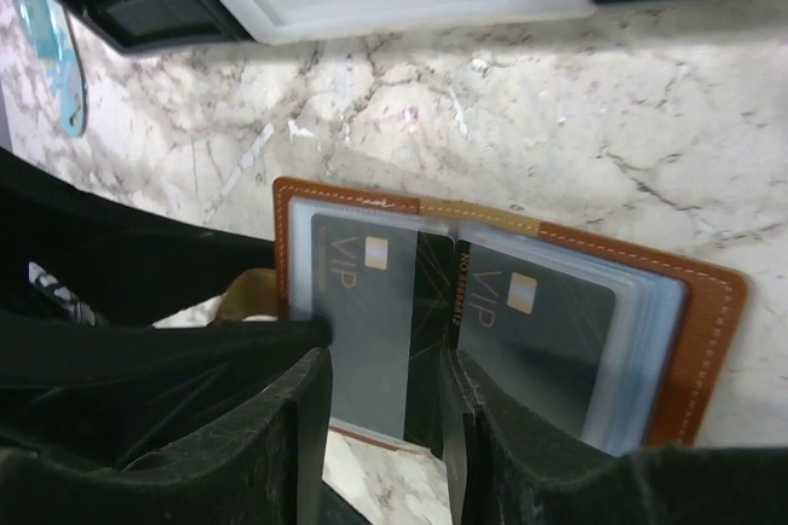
[request] How far must you still advance to be level with the thin credit card located at <533, 317> (centimeters)? No need to be exact. Digits only.
[reply] 1
[request] In this picture, the thin credit card located at <533, 317> is left of the gripper or right?
[reply] right
[request] Are my finger tips less than 10 centimeters off from the card holder located at <714, 284>?
[reply] Yes
